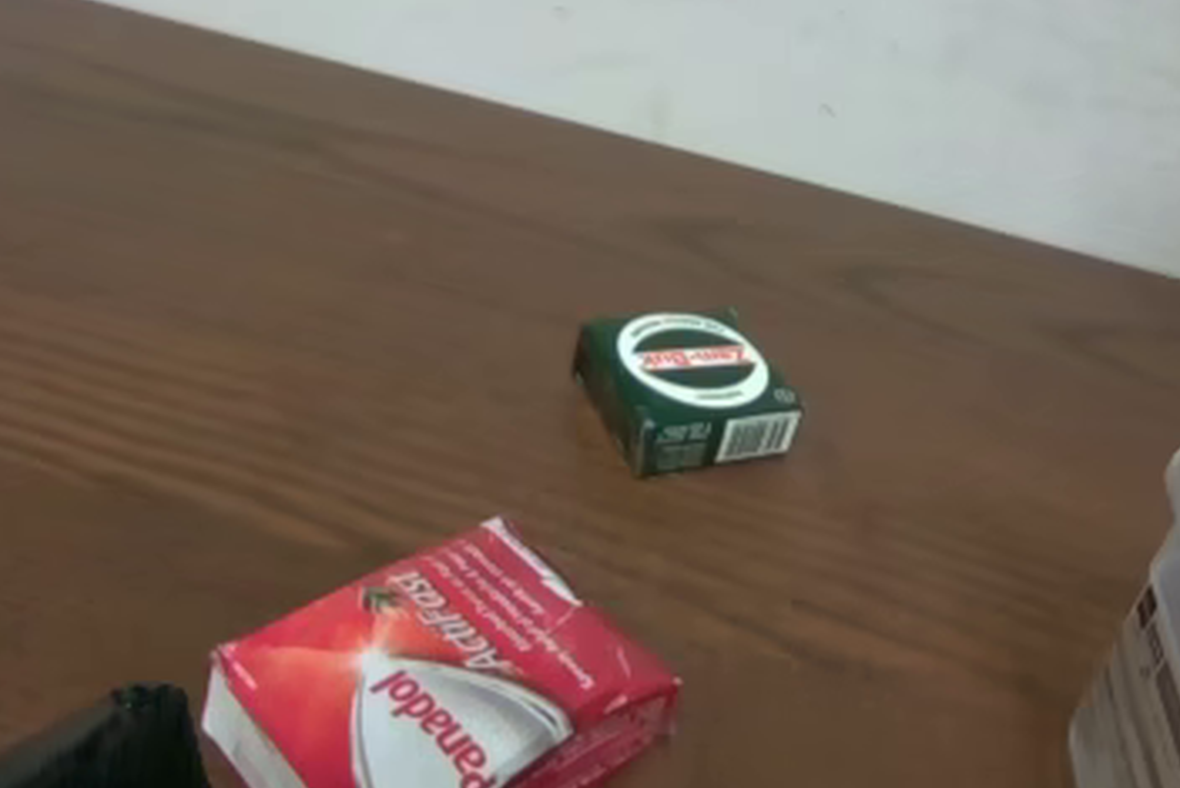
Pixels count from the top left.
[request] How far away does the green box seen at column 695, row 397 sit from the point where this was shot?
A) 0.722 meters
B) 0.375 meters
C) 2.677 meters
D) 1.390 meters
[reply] B
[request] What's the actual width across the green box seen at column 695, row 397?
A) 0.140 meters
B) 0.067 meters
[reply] B
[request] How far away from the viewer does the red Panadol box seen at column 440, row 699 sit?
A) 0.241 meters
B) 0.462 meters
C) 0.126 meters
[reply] A
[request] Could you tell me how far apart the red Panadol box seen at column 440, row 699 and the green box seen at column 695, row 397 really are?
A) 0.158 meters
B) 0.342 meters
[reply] A
